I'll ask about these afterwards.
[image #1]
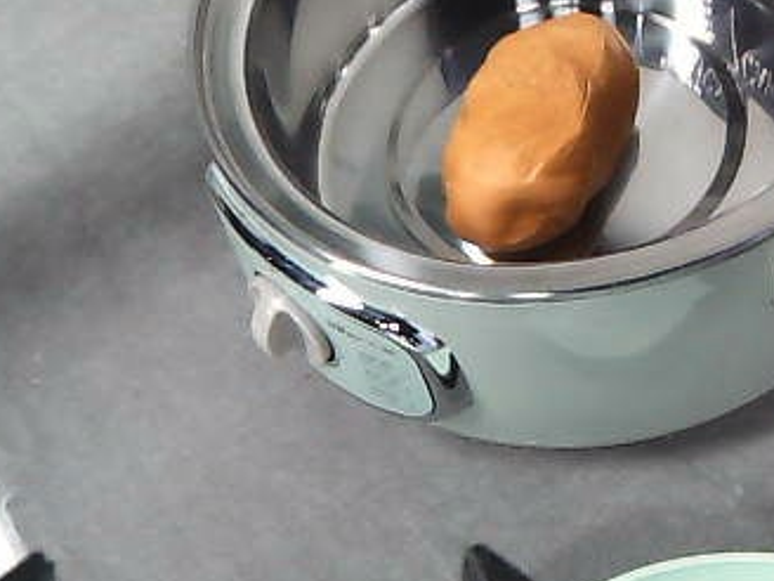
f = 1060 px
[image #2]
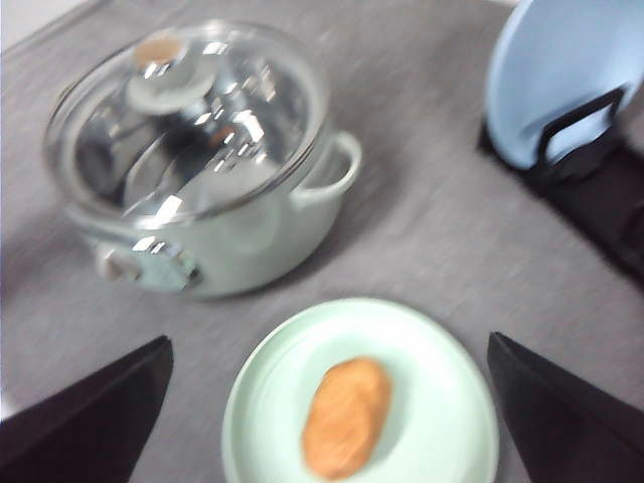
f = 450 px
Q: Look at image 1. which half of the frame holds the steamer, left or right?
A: right
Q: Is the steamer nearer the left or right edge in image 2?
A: left
